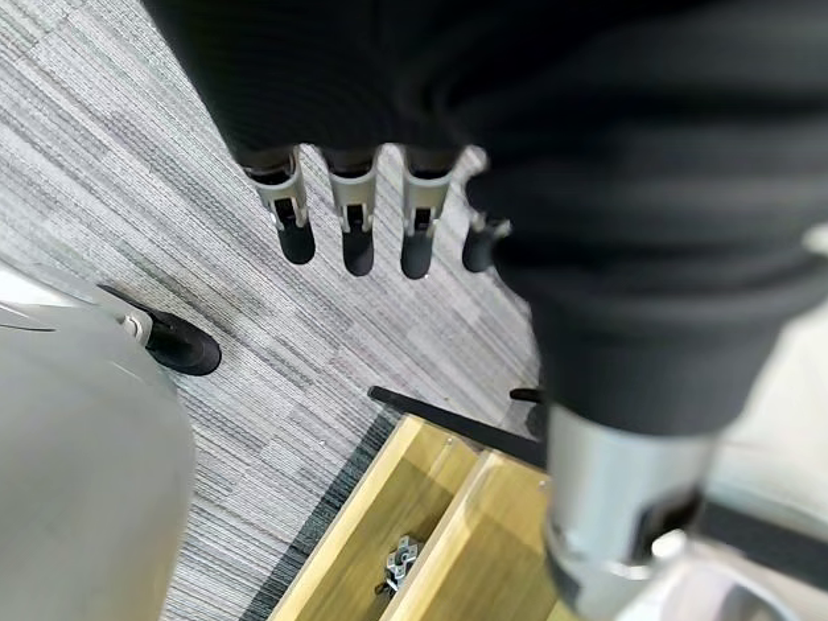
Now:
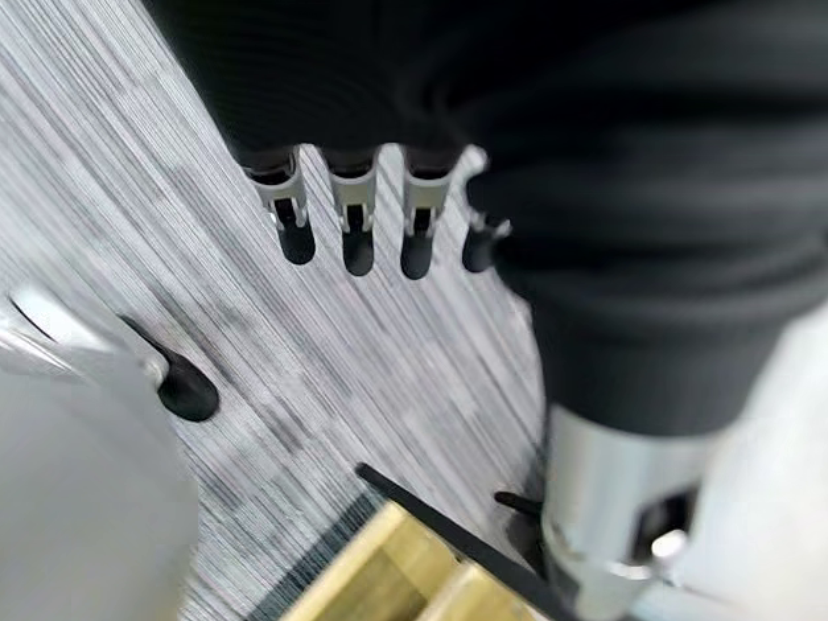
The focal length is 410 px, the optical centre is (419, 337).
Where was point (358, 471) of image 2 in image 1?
[372, 394]
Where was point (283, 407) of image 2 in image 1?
[285, 347]
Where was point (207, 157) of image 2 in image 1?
[135, 95]
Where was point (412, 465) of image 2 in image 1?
[424, 380]
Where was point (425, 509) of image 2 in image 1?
[445, 415]
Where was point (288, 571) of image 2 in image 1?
[322, 496]
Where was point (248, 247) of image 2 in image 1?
[205, 188]
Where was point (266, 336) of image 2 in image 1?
[248, 279]
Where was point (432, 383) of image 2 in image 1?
[429, 298]
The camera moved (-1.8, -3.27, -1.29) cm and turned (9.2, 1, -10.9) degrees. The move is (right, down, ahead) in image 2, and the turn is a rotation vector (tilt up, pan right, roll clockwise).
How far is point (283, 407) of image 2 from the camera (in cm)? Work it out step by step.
Match in image 1: (285, 347)
Lens distortion: small
Without the rotation = (285, 347) rotated by (-9.2, -1, 10.9) degrees = (270, 387)
Disparity in y = 387 − 407 = -20 px
Pixels from centre = 387 − 337 = 50 px
Depth = (focal length × move down − pixels from centre × move ahead) / disparity = (410 × (-3.27) − 50 × (-1.29)) / (-20) = (-1340.7 − (-64.5)) / (-20) = -1276.2 / (-20) = 63.8 cm
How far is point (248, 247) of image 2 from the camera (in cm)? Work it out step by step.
Match in image 1: (205, 188)
Lens distortion: small
Without the rotation = (205, 188) rotated by (-9.2, -1, 10.9) degrees = (232, 222)
Disparity in y = 222 − 247 = -25 px
Pixels from centre = 222 − 337 = -115 px
Depth = (focal length × move down − pixels from centre × move ahead) / disparity = (410 × (-3.27) − (-115) × (-1.29)) / (-25) = (-1340.7 − 148.35) / (-25) = -1489.05 / (-25) = 59.6 cm
